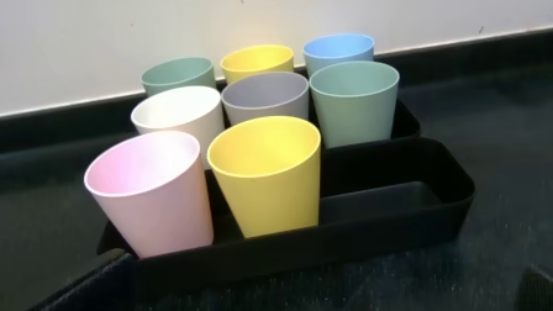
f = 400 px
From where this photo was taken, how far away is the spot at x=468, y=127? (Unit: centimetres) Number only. 40.3
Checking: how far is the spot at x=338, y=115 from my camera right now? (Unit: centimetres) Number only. 32.5
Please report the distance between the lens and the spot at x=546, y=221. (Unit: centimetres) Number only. 28.0
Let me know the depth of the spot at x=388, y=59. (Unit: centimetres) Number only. 47.1
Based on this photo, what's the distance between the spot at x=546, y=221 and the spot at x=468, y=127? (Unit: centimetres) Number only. 14.5
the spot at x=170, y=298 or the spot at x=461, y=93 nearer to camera spot at x=170, y=298
